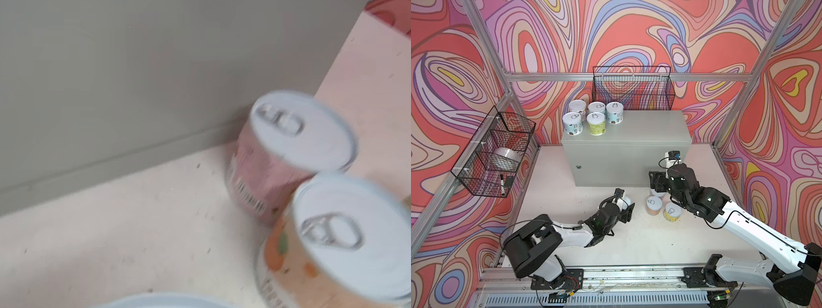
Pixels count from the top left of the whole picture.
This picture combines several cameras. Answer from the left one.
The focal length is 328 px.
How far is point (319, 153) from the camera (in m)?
0.217
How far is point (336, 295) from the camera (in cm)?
16.4
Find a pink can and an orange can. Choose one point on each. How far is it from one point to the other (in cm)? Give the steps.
Pink can: pixel (288, 152), depth: about 21.3 cm
Orange can: pixel (344, 257), depth: about 16.8 cm
Difference across the image: about 5.5 cm
Depth difference = 21.3 - 16.8 = 4.5 cm
Distance = sqrt(difference across the image^2 + depth difference^2) = sqrt(5.5^2 + 4.5^2) = 7.1 cm
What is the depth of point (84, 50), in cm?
16.6
